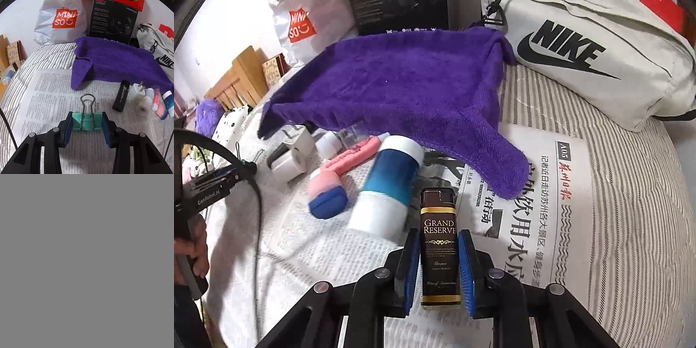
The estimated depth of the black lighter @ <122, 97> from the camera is 14.9 centimetres.
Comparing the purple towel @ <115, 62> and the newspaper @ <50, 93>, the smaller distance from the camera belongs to the newspaper.
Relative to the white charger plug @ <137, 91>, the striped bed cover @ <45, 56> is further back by 10.3 centimetres.
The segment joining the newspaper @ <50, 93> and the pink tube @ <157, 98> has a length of 25.3 centimetres.
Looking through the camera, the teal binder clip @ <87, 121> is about 10.0 centimetres away.
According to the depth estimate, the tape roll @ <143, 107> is 12.3 centimetres from the camera.
